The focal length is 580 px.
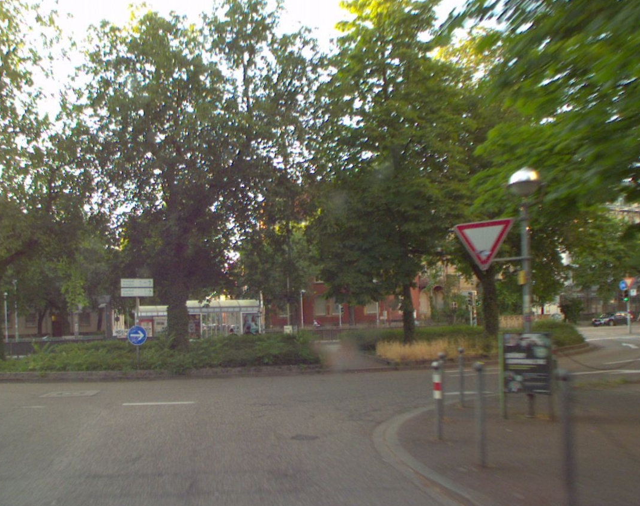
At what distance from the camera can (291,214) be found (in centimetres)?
1922

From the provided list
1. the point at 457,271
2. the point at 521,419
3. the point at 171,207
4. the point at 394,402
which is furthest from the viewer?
the point at 457,271

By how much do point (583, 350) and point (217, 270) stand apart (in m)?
15.4

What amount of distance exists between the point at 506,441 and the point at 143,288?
14952mm

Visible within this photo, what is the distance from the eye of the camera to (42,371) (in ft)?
54.9

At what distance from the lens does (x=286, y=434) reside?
769cm

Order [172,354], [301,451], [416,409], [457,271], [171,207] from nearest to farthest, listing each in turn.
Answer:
[301,451]
[416,409]
[172,354]
[171,207]
[457,271]

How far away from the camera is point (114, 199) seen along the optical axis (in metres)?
18.9

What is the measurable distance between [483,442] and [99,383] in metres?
11.5

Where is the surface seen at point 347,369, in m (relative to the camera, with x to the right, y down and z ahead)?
(0.67, 3.53, 18.10)

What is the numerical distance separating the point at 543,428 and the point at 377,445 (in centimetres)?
235

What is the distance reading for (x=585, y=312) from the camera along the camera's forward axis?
283ft

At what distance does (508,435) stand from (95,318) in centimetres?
6851

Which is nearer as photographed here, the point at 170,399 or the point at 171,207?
the point at 170,399

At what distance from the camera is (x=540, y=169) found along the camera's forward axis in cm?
1028

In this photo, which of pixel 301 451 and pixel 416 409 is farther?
pixel 416 409

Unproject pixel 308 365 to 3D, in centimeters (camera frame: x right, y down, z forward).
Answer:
(-47, 342, 1794)

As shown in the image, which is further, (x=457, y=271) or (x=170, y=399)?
(x=457, y=271)

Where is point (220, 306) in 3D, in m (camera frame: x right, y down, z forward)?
(-6.21, 3.17, 34.64)

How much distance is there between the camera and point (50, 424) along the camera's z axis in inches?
324

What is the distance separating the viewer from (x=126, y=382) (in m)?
15.6

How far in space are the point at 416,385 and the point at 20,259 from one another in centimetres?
1437

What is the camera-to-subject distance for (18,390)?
1324cm
